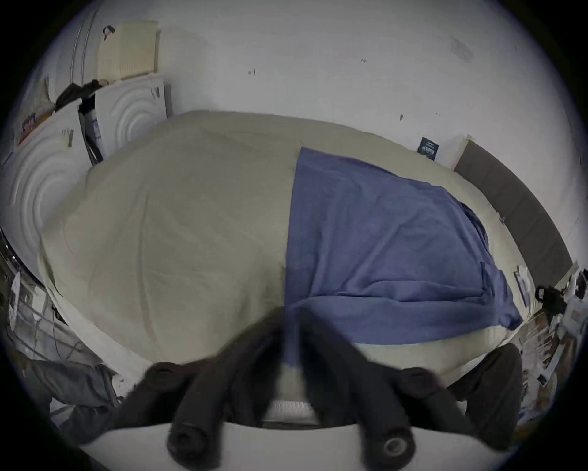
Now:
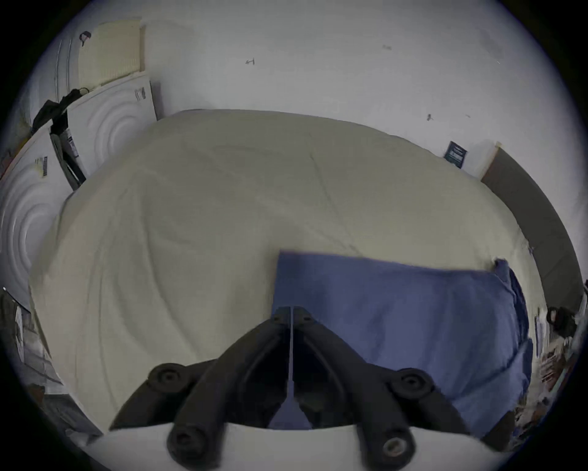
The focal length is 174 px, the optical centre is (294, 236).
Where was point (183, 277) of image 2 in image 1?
[223, 183]
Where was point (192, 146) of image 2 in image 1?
[212, 131]
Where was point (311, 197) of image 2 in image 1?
[300, 156]
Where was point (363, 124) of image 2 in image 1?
[343, 124]
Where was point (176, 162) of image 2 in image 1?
[203, 138]
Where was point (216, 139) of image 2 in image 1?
[230, 128]
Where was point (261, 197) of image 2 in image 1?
[269, 154]
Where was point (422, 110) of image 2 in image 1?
[394, 111]
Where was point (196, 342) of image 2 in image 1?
[231, 208]
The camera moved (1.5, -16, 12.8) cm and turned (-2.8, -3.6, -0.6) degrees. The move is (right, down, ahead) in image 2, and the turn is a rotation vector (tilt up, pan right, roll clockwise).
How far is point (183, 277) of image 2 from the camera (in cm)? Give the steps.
Match in image 1: (223, 183)
Lens distortion: too large to triangulate
Estimated depth: about 16.9 cm
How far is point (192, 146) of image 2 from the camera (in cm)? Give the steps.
Match in image 1: (212, 131)
Lens distortion: too large to triangulate
Estimated depth: about 36.6 cm
